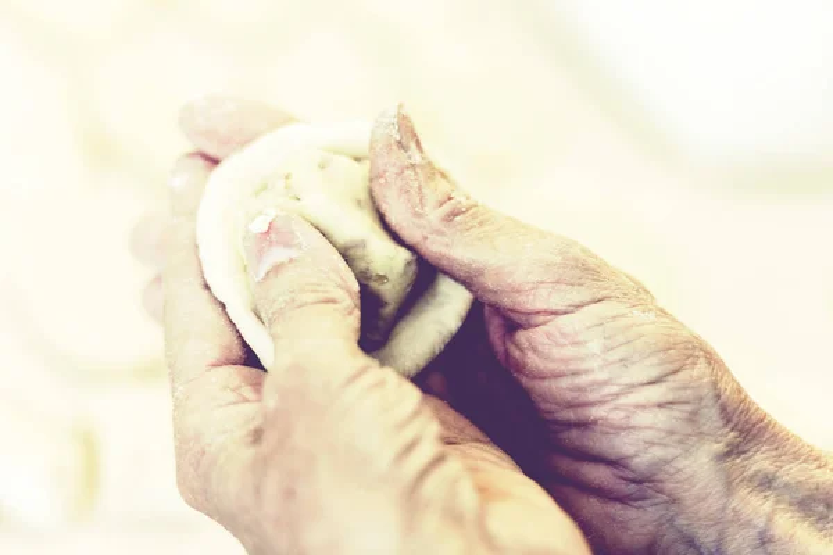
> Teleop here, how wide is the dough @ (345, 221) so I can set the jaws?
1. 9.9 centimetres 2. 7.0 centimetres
2
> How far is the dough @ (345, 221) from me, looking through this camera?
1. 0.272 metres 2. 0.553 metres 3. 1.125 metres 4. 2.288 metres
1
